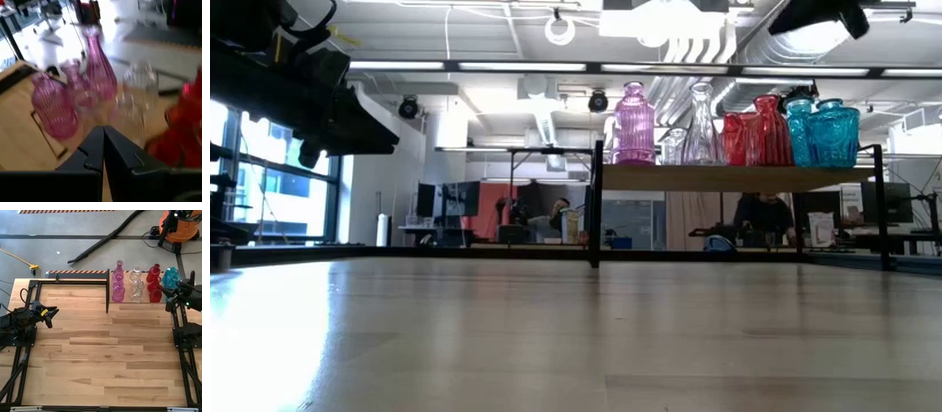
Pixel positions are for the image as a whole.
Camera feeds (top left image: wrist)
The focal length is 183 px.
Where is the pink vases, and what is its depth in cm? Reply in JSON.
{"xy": [55, 109], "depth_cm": 30.4}
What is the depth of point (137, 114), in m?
0.300
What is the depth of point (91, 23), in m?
3.329
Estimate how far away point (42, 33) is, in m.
3.555
